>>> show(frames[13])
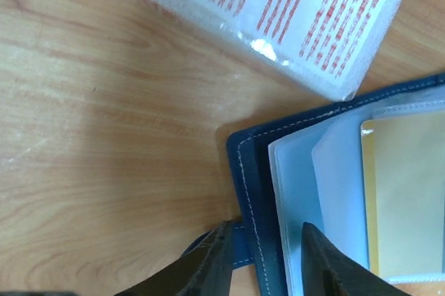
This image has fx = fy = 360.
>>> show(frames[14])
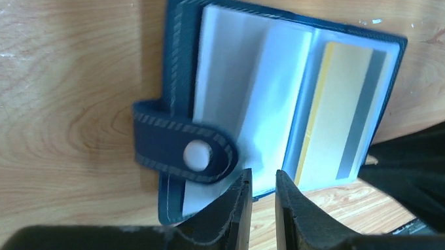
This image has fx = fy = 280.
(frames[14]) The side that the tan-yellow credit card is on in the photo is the right.
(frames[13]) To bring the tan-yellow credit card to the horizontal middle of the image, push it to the left.
